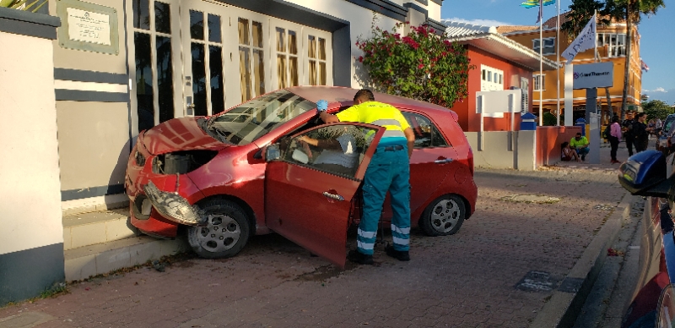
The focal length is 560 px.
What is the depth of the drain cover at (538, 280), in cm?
503.9
